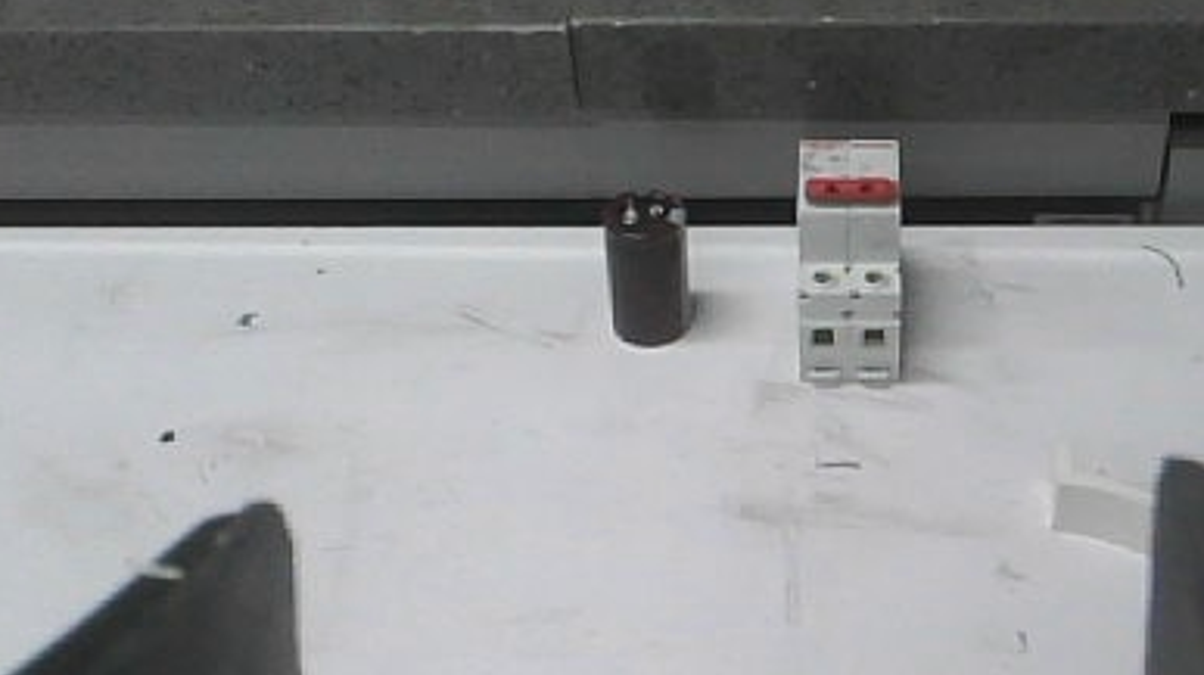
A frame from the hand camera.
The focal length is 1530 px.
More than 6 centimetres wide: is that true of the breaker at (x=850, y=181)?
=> Nope.
